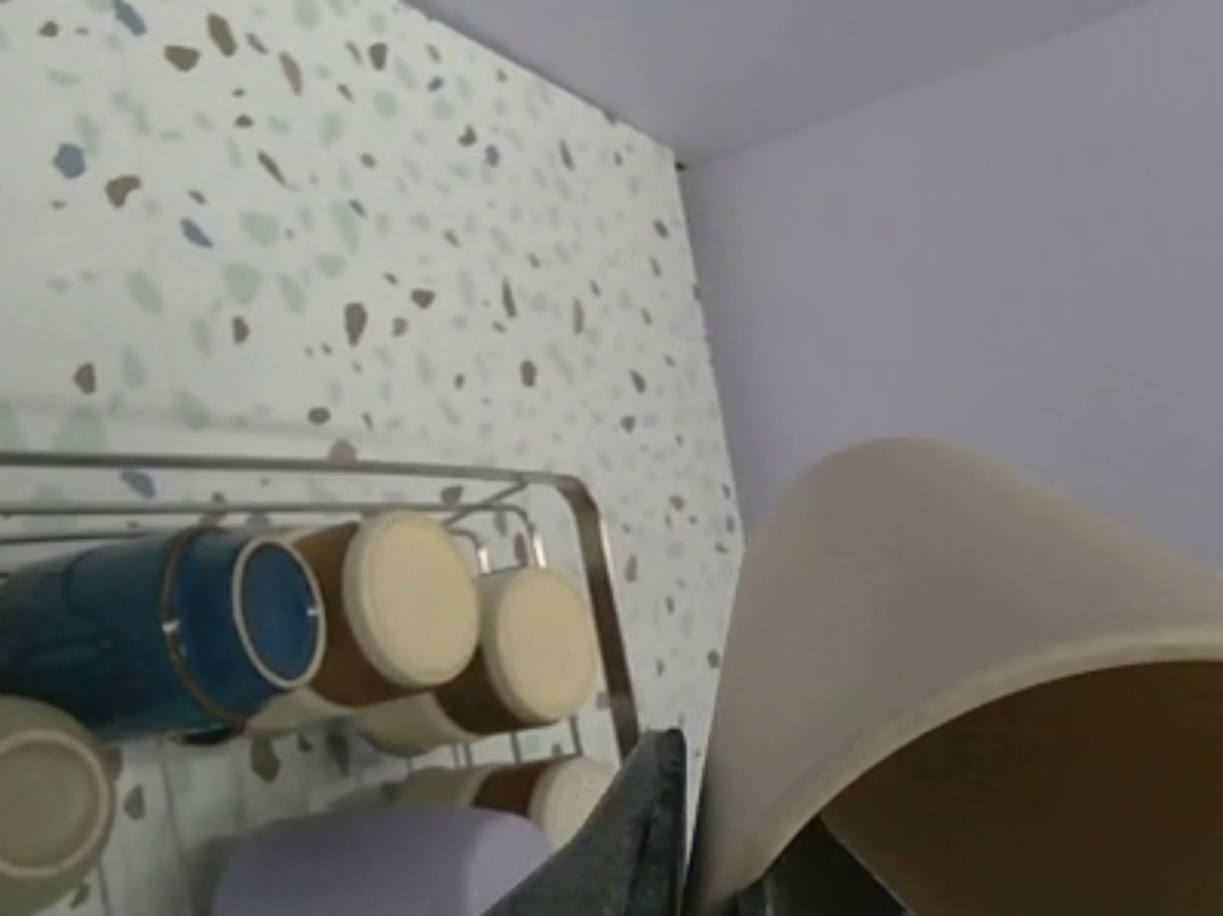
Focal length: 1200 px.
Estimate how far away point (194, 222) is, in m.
0.51
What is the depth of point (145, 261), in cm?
48.0
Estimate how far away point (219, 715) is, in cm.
36.6
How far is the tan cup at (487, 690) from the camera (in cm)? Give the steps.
Physical size ≈ 8.6 cm
Edge pixels: (438, 747), (575, 590)
Apparent size = √((575 - 438)² + (747 - 590)²) = 208 px
Distance = focal length · physical size / apparent size = 1200 · 8.6 / 208 = 49.6 cm
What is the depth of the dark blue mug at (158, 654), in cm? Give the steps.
Physical size ≈ 6.1 cm
Edge pixels: (135, 539), (175, 734)
Apparent size = √((175 - 135)² + (734 - 539)²) = 199 px
Distance = focal length · physical size / apparent size = 1200 · 6.1 / 199 = 36.8 cm
